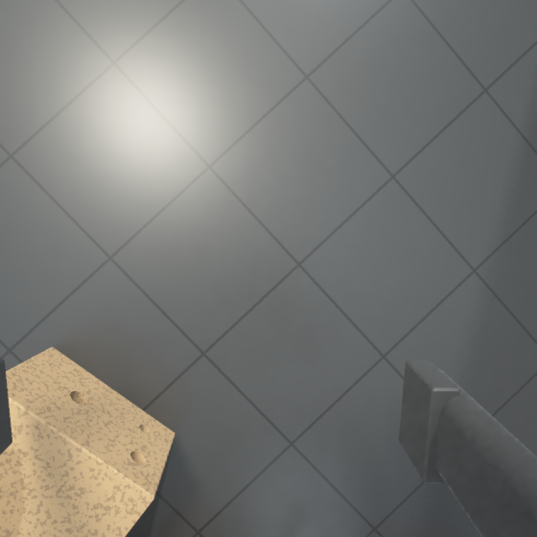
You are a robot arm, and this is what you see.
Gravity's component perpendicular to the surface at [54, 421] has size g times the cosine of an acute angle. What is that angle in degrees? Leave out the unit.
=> 89
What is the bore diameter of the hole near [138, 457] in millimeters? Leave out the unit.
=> 6
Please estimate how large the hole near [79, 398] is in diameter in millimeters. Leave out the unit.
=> 7
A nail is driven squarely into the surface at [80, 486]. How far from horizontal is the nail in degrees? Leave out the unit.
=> 90
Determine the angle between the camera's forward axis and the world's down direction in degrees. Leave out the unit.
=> 5
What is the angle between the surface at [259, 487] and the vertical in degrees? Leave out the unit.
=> 90
